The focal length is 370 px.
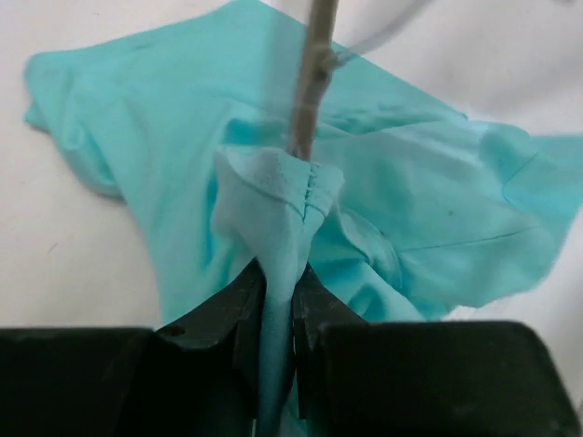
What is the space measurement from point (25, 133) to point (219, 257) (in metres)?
0.21

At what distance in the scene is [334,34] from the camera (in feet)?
1.15

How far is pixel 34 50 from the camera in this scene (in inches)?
13.39

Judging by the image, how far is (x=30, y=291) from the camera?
0.30 m

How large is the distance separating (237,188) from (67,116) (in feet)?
0.85

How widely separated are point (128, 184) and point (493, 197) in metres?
0.31

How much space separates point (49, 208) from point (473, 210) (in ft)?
1.18

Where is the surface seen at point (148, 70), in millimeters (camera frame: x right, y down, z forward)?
(-130, -135, 333)

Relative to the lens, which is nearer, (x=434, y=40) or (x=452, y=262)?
(x=452, y=262)

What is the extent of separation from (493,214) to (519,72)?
0.507 feet

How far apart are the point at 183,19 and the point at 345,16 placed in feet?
0.51

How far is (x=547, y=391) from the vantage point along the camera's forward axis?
0.03 meters

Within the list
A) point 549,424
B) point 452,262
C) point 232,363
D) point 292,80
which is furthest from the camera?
point 292,80

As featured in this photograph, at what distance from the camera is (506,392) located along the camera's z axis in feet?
0.10

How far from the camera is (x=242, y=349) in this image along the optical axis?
3.14 inches

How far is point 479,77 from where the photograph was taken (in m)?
0.35

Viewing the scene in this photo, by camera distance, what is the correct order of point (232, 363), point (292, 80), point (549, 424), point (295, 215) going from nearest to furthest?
point (549, 424), point (232, 363), point (295, 215), point (292, 80)

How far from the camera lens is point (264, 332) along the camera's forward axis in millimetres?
104

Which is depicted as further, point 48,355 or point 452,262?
point 452,262

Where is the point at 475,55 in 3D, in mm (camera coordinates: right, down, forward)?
(178, -158, 350)

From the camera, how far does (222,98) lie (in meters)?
0.33

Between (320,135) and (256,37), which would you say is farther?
(256,37)

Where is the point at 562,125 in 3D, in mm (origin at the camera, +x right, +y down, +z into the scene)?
(255, -88, 340)
